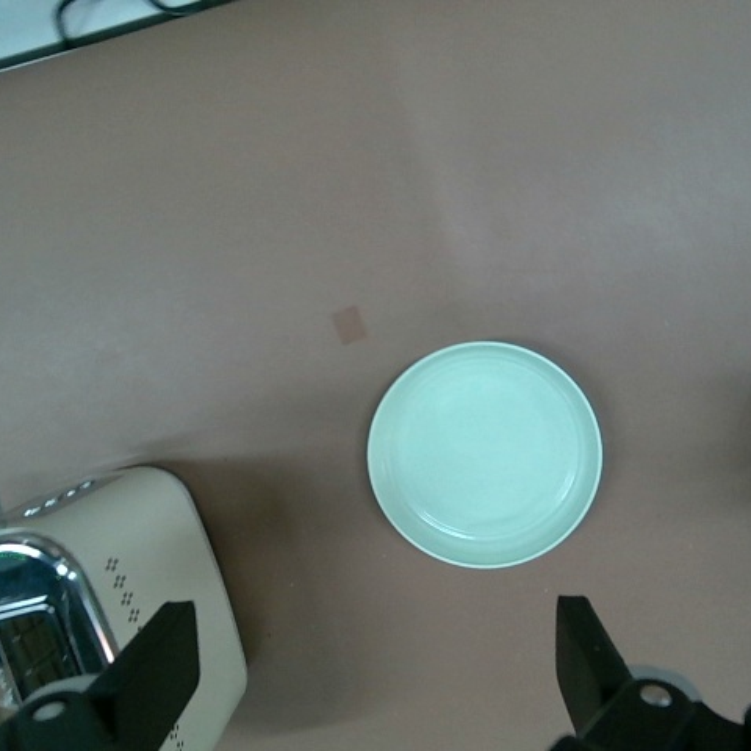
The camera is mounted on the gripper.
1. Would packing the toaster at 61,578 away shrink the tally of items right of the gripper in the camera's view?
no
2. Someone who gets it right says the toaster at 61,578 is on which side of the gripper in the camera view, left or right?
left
